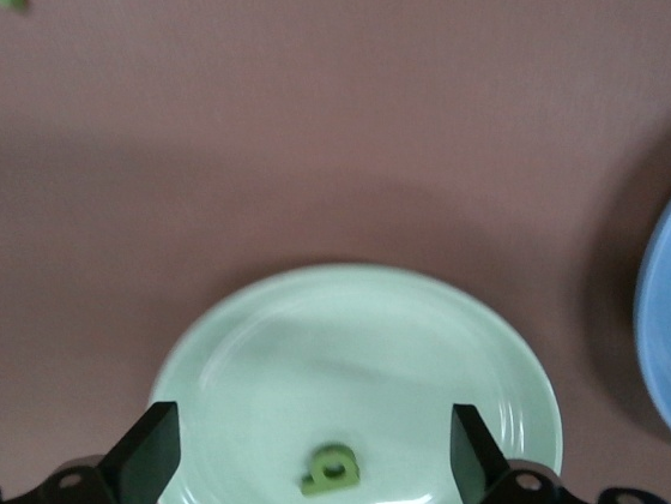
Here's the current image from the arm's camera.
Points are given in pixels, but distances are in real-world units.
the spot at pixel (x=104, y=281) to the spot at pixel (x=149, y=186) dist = 2.1 inches.
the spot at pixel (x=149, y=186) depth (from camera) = 8.5 inches.
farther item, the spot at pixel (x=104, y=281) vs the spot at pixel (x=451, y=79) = The spot at pixel (x=104, y=281).
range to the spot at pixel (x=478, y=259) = 8.6 inches.
